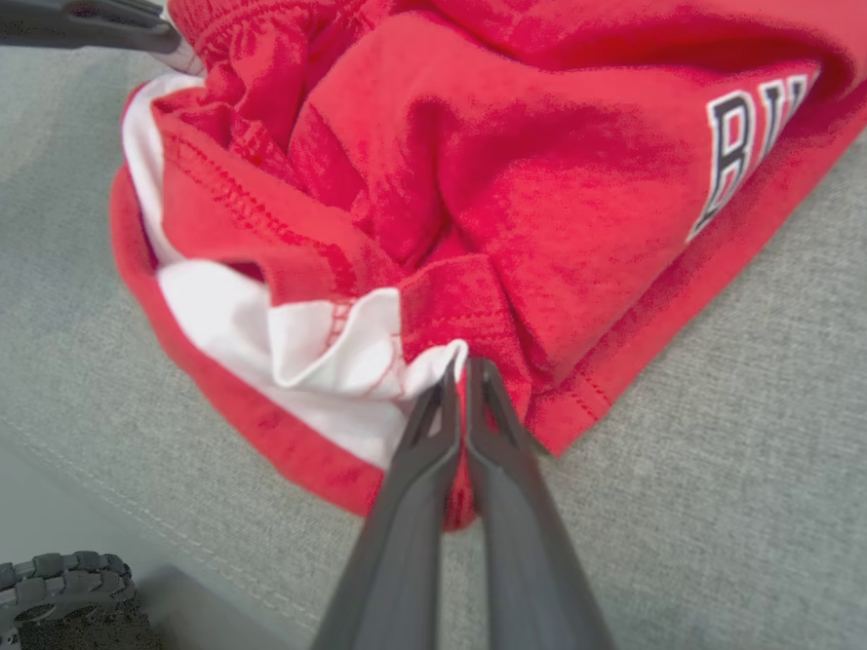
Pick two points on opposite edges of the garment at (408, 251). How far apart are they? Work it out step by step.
Physical span ≈ 16.3 cm
Edges: (114, 251), (758, 251)
Apparent span = 758 - 114 = 644 px
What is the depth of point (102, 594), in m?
0.429
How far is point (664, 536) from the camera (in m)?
0.107
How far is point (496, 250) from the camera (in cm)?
10.0
